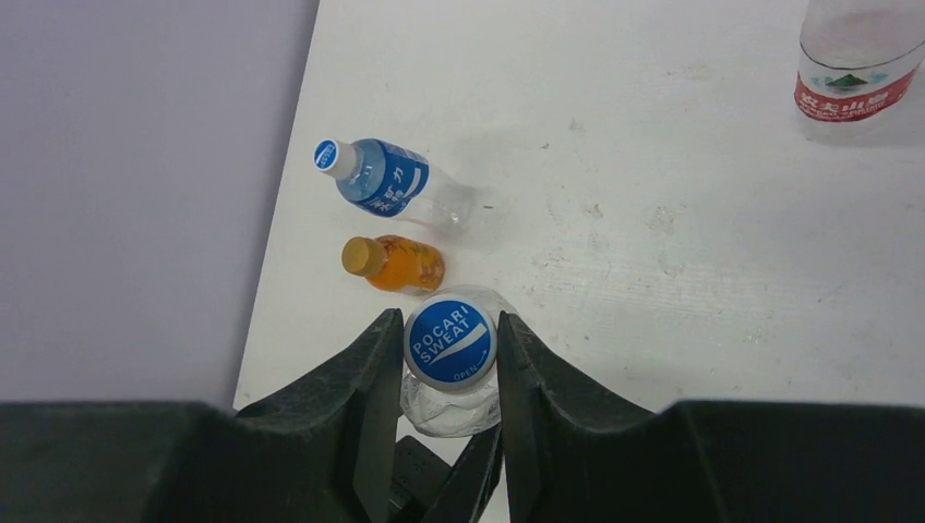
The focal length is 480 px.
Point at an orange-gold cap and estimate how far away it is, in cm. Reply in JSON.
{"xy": [359, 256], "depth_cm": 48.2}
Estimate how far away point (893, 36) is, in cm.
25.7
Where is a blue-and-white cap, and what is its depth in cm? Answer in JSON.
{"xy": [326, 156], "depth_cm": 39.3}
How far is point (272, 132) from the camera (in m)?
0.762
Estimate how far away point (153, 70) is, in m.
0.606
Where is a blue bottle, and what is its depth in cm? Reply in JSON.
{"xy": [387, 180], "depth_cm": 42.9}
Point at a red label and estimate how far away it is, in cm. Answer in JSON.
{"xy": [849, 107], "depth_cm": 32.3}
